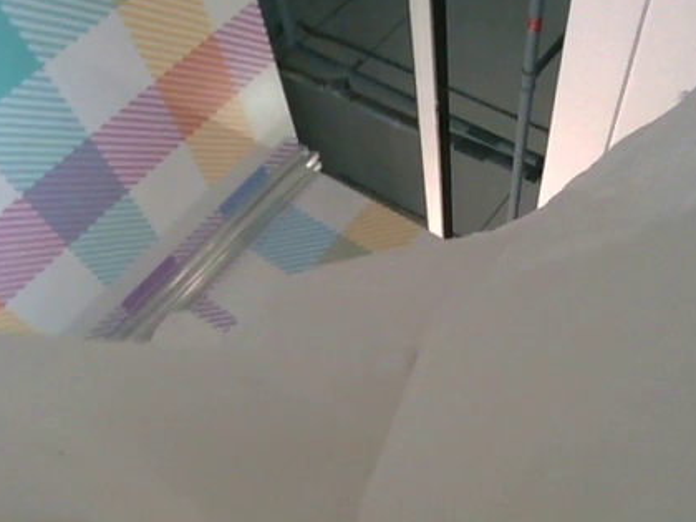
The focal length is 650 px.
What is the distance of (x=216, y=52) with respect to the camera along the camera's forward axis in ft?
2.361

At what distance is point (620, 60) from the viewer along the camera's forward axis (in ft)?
6.122

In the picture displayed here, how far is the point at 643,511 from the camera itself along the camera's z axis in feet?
0.207

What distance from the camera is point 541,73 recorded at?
234.5 centimetres

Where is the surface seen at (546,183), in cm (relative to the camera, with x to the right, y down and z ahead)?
(73.6, -28.7, 243.0)

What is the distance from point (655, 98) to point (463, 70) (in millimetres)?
1065

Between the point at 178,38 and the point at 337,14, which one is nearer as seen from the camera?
the point at 178,38

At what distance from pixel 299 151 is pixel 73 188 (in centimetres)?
34.3

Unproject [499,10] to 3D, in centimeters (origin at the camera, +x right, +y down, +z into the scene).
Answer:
(56.8, -93.4, 247.9)

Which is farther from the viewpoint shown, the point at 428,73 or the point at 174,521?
the point at 428,73

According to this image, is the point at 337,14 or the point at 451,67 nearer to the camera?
the point at 451,67

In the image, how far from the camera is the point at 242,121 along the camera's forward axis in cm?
81.0

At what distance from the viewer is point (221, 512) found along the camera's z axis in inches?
3.01

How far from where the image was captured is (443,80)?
8.333ft

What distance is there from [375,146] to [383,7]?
32.38 inches

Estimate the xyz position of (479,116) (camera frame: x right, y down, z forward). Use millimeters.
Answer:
(585, -636, 2923)

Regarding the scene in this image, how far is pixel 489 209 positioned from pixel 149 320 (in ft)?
8.448

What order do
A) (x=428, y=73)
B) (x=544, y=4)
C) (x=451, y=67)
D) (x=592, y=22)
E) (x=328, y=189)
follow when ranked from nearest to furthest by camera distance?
1. (x=328, y=189)
2. (x=592, y=22)
3. (x=544, y=4)
4. (x=428, y=73)
5. (x=451, y=67)

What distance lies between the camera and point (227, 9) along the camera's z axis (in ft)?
2.300

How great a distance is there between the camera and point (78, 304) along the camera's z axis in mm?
749

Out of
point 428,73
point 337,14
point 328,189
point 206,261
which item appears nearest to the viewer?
point 206,261

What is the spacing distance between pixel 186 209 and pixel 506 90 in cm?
218.7

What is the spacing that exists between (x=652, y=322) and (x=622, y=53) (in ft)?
6.609
